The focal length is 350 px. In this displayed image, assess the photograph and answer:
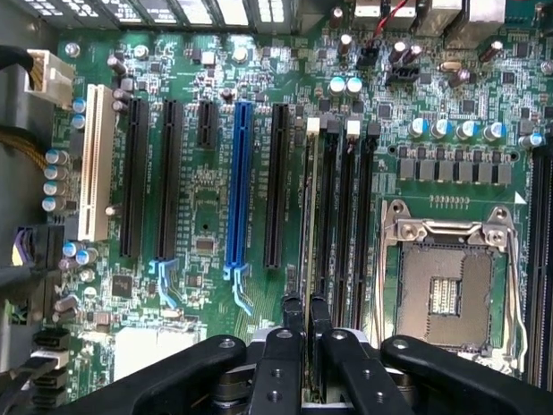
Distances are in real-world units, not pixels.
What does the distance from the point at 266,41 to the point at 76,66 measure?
115mm

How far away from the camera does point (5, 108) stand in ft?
0.61

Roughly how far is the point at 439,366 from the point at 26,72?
0.22m

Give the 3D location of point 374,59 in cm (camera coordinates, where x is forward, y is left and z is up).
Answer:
(19.1, -5.3, 8.0)

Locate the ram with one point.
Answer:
(310,215)

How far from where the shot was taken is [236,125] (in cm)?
19.5

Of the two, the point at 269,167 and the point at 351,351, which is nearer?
the point at 351,351

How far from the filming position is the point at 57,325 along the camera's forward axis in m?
0.21

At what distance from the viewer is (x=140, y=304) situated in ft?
0.68

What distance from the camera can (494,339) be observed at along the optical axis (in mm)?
193

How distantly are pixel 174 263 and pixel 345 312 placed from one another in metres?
0.10

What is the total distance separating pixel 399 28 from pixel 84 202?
0.20 metres

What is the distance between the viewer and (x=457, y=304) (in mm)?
194

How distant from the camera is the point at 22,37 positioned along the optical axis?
19.5cm

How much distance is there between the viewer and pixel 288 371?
0.09m

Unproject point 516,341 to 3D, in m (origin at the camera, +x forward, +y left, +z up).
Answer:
(0.192, -0.132, -0.074)

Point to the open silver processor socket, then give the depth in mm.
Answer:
(446,290), 194 mm

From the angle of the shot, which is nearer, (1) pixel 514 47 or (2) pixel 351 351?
(2) pixel 351 351
